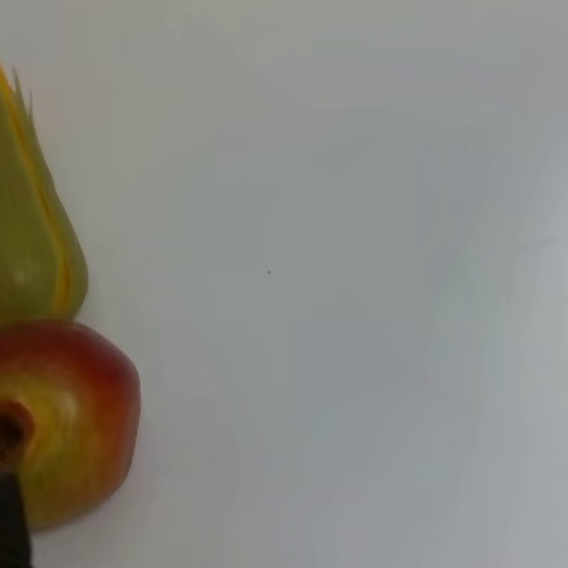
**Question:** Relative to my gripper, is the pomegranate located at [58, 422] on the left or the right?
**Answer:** left

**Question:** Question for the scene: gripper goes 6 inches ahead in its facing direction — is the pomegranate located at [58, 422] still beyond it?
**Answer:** yes

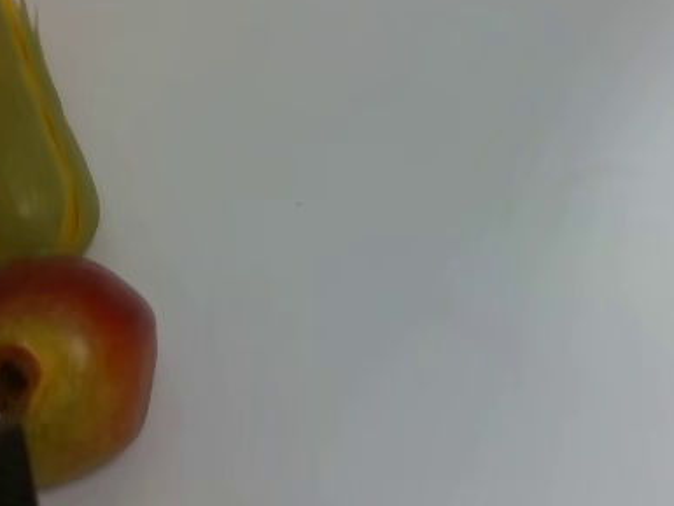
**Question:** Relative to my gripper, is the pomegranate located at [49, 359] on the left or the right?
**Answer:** left

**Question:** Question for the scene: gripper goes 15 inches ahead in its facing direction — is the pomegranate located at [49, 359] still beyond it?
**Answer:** no

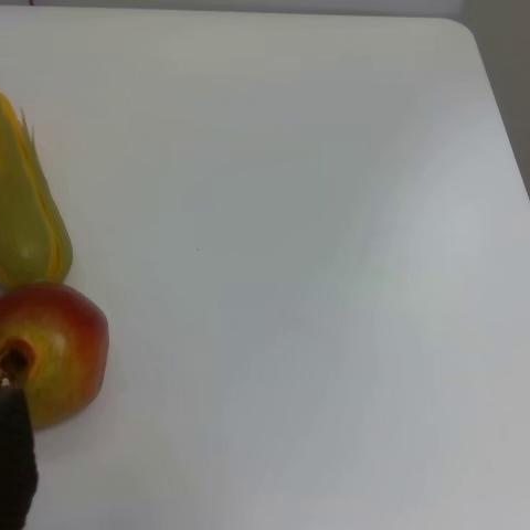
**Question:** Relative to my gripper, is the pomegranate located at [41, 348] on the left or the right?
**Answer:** left

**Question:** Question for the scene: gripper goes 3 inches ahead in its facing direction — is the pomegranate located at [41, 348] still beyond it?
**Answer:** yes

